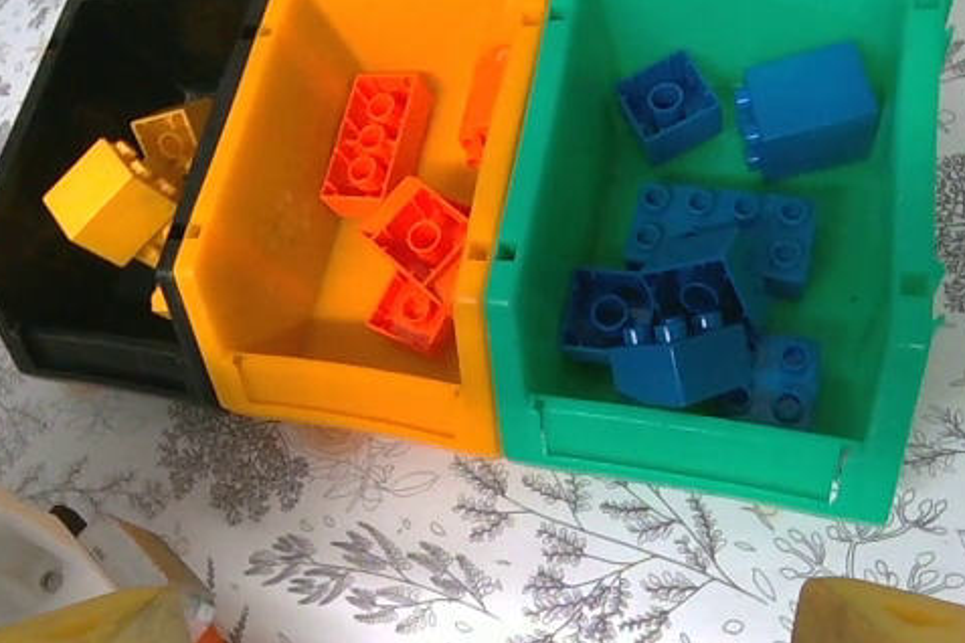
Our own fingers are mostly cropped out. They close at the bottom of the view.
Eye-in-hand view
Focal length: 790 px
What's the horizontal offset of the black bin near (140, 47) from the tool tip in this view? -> Should be 17 cm left.
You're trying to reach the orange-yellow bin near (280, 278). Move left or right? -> I'm going with left.
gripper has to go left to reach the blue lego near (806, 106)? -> No.
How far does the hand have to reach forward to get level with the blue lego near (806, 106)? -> About 21 cm along the axis.
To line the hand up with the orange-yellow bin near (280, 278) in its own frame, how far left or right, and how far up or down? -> You'd move 8 cm left and 5 cm down.
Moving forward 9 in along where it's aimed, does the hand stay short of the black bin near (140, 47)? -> Yes.
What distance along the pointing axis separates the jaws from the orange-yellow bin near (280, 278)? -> 23 cm more.
